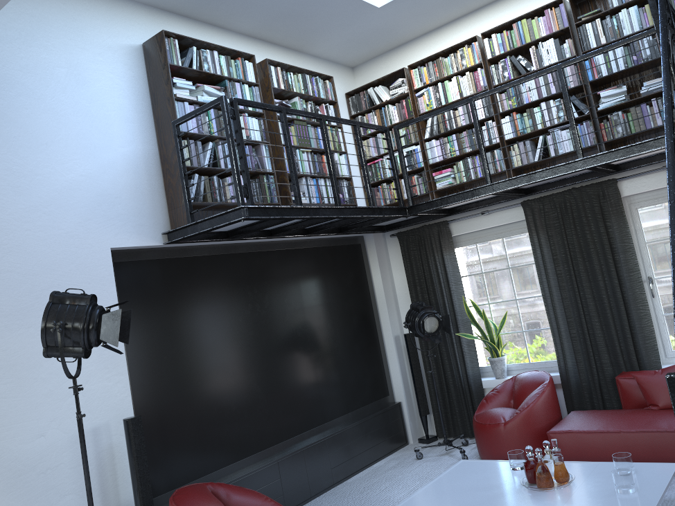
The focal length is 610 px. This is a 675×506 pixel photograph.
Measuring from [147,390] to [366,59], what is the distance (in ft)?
15.3

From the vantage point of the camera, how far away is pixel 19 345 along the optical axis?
3.93 metres

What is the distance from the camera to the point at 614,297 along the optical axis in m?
5.73

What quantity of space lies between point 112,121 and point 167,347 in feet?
5.97

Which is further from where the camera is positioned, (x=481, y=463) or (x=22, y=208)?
(x=481, y=463)

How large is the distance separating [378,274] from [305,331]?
1.40 meters

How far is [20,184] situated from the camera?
4114mm

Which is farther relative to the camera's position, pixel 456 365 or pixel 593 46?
pixel 456 365

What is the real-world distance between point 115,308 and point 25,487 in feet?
4.13

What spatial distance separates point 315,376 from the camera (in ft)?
20.2

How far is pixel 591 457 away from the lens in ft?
16.4

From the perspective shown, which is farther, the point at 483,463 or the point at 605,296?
the point at 605,296

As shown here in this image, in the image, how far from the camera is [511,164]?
6.10 m

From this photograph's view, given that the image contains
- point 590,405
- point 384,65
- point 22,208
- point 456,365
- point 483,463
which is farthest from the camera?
point 384,65

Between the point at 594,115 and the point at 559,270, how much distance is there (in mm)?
1525

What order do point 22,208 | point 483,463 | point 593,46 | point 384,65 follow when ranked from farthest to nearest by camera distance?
point 384,65, point 593,46, point 483,463, point 22,208

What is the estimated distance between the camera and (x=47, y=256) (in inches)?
164

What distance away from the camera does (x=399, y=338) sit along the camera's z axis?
23.7 ft

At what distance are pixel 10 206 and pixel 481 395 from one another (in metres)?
4.88

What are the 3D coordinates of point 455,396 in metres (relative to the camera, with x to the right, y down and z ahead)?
(1.30, 1.58, 6.81)

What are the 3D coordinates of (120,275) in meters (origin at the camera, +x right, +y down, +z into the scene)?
(-1.65, 0.17, 4.70)

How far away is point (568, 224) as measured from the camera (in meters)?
5.96

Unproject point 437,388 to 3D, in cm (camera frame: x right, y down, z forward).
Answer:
(112, 152, 693)
